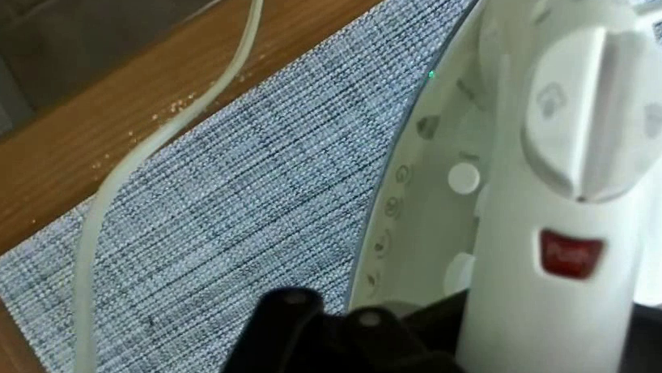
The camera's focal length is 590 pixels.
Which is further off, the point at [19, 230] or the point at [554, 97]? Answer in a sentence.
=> From the camera's viewpoint, the farther of the point at [19, 230] and the point at [554, 97] is the point at [19, 230].
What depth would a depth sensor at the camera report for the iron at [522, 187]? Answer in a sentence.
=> The camera's distance to the iron at [522, 187] comes out to 0.120 m.
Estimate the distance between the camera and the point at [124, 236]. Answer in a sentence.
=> The distance between the lens and the point at [124, 236] is 0.344 m.
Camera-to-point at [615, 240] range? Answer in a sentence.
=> Looking through the camera, the point at [615, 240] is about 0.114 m away.
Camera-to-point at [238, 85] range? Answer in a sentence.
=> From where the picture was taken, the point at [238, 85] is about 0.320 m away.
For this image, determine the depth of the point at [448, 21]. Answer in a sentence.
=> Looking through the camera, the point at [448, 21] is about 0.287 m away.
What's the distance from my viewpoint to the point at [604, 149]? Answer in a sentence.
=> Measured from the camera, the point at [604, 149] is 0.113 m away.
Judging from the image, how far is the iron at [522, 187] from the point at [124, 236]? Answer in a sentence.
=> The vector from the iron at [522, 187] to the point at [124, 236] has a length of 0.273 m.
